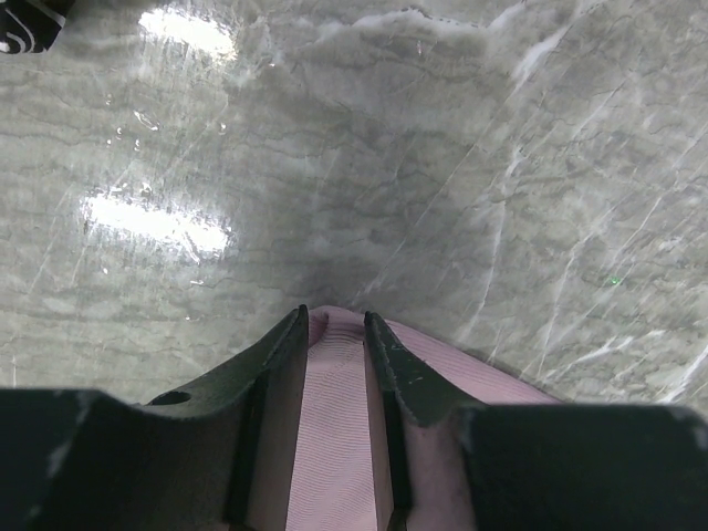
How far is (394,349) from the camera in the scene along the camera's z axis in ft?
0.35

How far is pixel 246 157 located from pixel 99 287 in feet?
0.23

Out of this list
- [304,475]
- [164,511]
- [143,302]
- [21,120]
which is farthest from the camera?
[304,475]

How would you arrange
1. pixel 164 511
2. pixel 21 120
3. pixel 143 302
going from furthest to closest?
pixel 143 302 > pixel 21 120 > pixel 164 511

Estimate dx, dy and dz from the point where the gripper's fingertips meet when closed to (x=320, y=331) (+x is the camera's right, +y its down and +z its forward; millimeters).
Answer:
(-6, 6, 16)

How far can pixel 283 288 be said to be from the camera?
15.8 centimetres

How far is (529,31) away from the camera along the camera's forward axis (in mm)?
133

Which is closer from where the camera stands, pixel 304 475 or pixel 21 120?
pixel 21 120

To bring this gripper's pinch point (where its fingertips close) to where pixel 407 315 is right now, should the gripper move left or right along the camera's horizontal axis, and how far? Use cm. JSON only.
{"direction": "right", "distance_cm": 2.8}

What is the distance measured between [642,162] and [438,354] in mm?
105

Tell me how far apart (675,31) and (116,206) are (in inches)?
7.44

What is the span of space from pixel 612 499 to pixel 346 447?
7.07 inches

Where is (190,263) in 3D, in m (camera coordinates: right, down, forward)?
(-0.056, -0.002, 0.150)

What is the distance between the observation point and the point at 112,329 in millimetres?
156

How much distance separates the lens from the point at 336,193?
14.6cm

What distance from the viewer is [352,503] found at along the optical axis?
0.21 m

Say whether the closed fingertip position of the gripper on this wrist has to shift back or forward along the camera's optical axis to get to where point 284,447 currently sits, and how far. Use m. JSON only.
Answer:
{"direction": "back", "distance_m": 0.043}

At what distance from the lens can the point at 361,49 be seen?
0.13m

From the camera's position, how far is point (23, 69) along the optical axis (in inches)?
4.69

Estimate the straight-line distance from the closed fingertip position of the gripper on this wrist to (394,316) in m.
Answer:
0.03

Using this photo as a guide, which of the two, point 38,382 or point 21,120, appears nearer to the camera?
point 21,120

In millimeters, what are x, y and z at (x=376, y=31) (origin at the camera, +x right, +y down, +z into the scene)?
(7, -70, 127)

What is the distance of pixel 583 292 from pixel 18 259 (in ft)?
0.69

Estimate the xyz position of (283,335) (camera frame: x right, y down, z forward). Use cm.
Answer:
(-1.8, 1.8, 11.5)

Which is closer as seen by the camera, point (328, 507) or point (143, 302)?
point (143, 302)

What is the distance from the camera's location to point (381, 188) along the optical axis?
0.15 m

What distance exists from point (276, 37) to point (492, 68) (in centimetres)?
6.8
